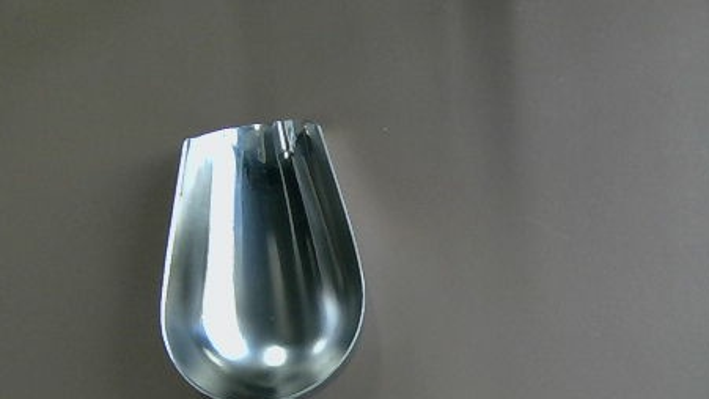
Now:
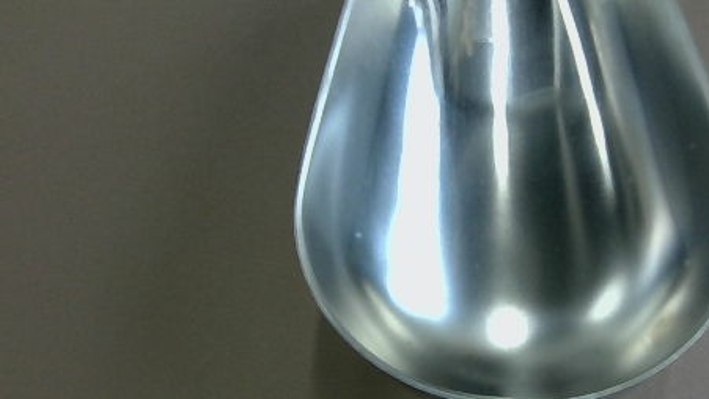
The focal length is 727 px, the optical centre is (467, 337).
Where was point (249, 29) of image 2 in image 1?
[133, 197]
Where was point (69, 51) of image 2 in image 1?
[39, 221]
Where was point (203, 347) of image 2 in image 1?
[138, 376]
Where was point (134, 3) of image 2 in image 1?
[68, 189]
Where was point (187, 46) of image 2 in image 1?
[102, 211]
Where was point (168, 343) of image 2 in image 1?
[120, 376]
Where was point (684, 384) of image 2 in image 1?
[384, 368]
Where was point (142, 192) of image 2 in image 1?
[92, 297]
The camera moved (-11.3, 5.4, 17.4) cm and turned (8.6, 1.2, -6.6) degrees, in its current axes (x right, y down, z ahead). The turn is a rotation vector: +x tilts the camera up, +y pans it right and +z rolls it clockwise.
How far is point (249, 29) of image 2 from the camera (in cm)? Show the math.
Match in image 1: (133, 197)
Lens distortion: small
Without the rotation = (133, 197) rotated by (-8.6, -1.2, 6.6) degrees = (134, 269)
Disparity in y = 269 - 29 = 240 px
Pixels from centre = 269 - 337 = -68 px
Depth = (focal length · move down - pixels from centre · move ahead) / disparity = (727 · 5.4 - (-68) · 17.4) / 240 = (3925.8 - (-1183.2)) / 240 = 5109 / 240 = 21.3 cm
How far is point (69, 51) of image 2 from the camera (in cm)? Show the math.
Match in image 1: (39, 221)
Lens distortion: small
Without the rotation = (39, 221) rotated by (-8.6, -1.2, 6.6) degrees = (36, 281)
Disparity in y = 281 - 51 = 230 px
Pixels from centre = 281 - 337 = -56 px
Depth = (focal length · move down - pixels from centre · move ahead) / disparity = (727 · 5.4 - (-56) · 17.4) / 230 = (3925.8 - (-974.4)) / 230 = 4900.2 / 230 = 21.3 cm
